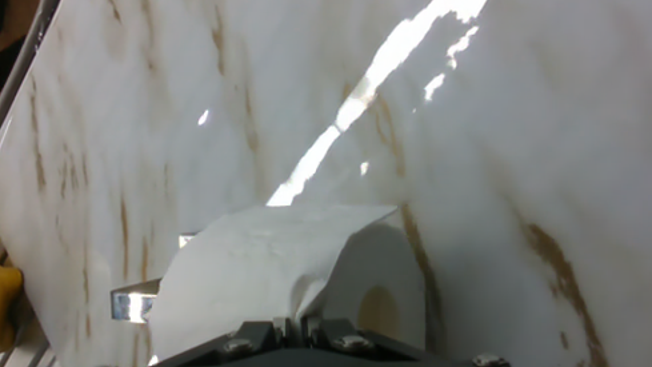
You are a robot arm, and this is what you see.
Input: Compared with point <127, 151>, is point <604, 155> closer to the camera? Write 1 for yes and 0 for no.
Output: 1
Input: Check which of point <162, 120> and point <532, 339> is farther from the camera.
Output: Point <162, 120>.
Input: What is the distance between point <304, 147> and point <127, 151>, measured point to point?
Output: 0.191 m.
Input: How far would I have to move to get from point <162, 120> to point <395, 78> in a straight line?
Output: 0.215 m.
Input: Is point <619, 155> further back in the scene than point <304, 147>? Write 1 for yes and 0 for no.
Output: 0
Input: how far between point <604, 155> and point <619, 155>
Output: 0.006 m.
